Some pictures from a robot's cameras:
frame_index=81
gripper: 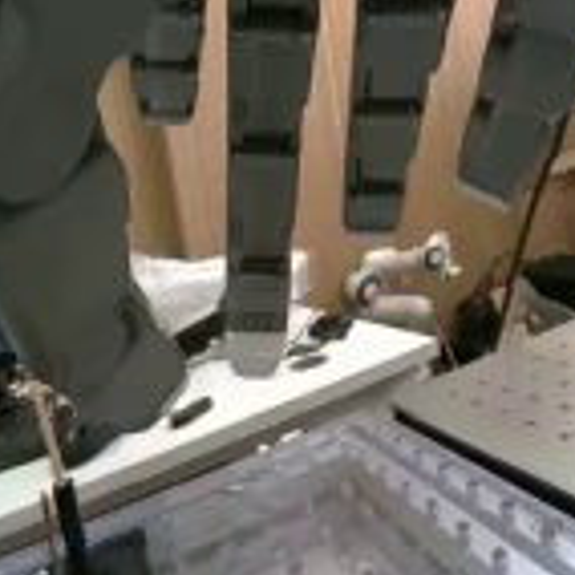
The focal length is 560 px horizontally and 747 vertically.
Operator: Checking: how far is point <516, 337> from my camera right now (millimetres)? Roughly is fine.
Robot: 2498 mm
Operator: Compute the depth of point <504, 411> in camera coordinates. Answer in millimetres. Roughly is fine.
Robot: 358 mm
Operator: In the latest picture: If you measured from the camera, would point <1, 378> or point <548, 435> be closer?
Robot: point <548, 435>
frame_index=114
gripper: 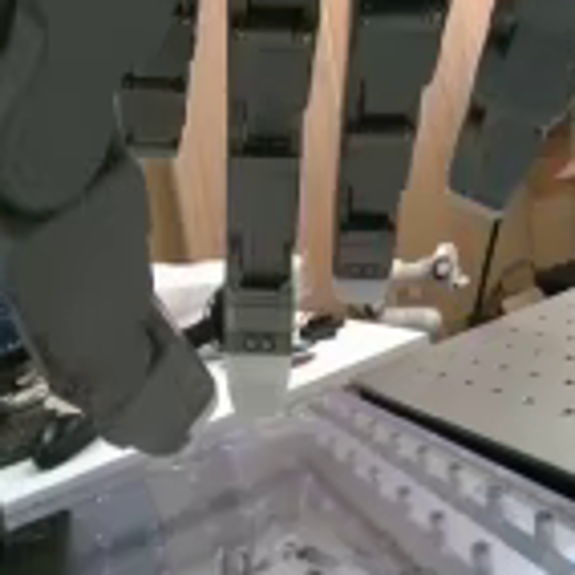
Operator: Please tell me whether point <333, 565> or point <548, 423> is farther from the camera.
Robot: point <548, 423>
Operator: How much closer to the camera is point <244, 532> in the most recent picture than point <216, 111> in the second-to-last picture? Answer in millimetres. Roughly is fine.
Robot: 2328 mm
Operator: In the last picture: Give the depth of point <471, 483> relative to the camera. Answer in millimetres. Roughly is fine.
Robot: 216 mm
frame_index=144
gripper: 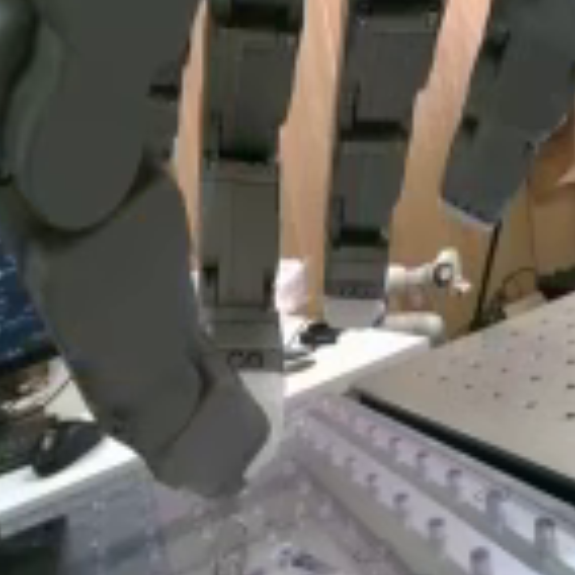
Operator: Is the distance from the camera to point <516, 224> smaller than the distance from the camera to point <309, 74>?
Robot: no
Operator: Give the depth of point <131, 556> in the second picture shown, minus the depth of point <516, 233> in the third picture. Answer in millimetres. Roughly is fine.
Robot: -2964 mm
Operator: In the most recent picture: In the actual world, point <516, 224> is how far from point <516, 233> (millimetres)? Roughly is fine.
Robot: 34 mm
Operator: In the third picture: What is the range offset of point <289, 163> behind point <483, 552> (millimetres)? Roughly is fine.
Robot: 2491 mm
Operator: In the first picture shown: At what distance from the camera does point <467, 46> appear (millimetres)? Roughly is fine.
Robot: 3131 mm
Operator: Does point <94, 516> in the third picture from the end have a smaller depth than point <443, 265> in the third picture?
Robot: yes
